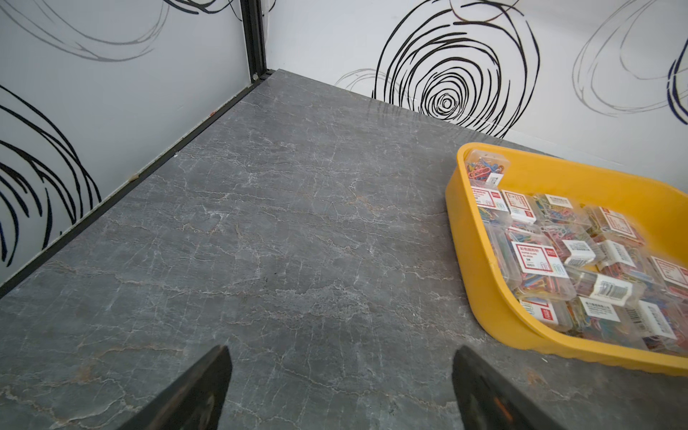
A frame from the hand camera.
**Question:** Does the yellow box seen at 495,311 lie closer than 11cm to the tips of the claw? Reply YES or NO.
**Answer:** NO.

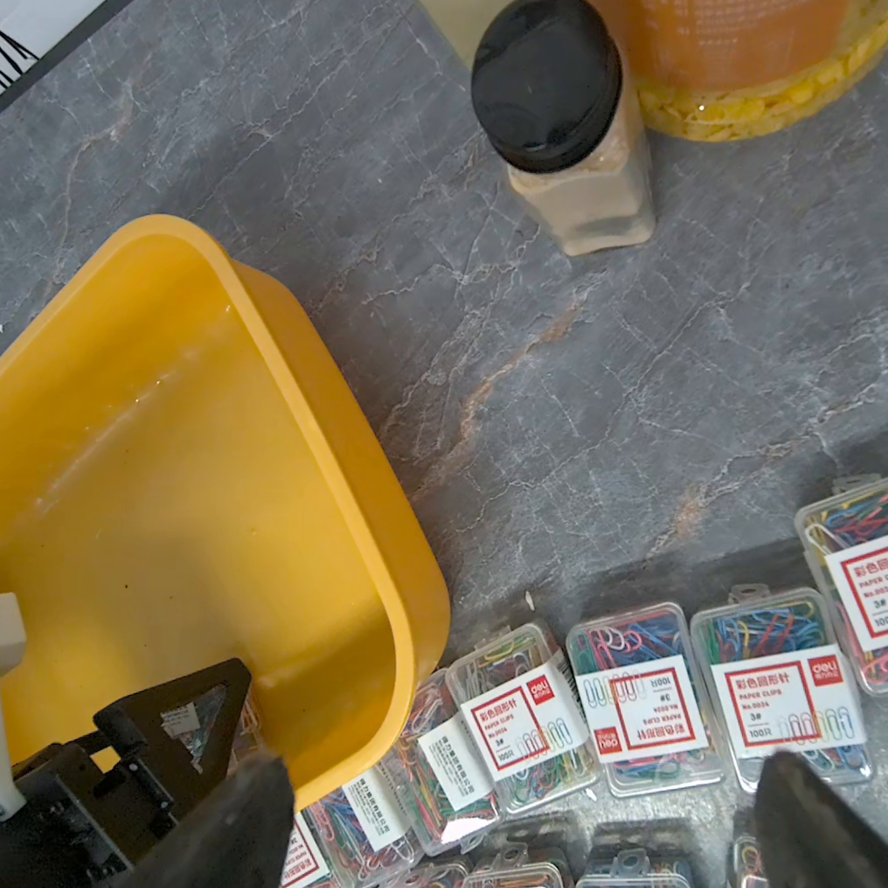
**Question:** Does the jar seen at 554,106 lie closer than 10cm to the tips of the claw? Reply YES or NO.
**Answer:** NO.

